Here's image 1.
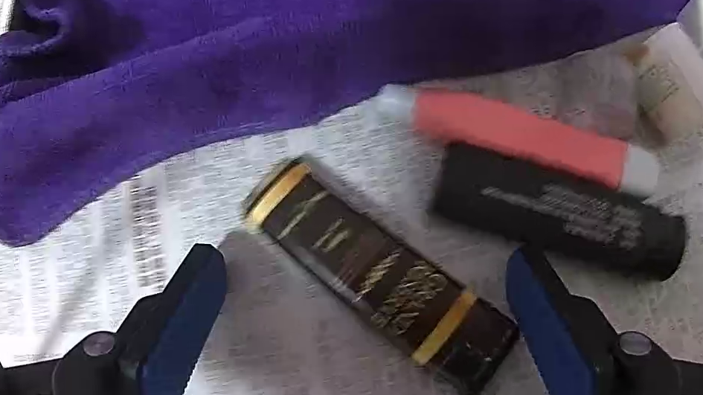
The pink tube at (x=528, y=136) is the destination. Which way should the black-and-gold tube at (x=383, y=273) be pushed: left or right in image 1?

right

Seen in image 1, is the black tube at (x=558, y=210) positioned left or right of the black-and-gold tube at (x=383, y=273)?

right

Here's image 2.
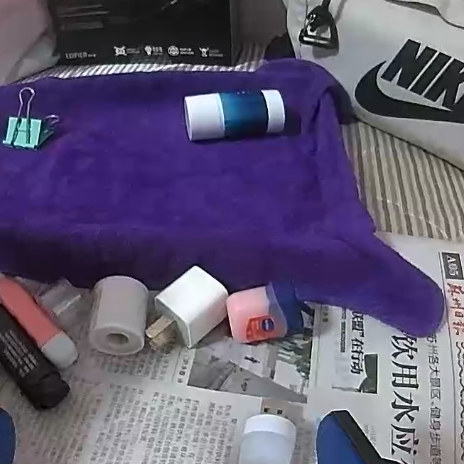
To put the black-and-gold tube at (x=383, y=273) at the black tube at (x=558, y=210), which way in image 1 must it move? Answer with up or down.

up

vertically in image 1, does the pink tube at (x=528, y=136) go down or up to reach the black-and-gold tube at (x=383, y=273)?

down

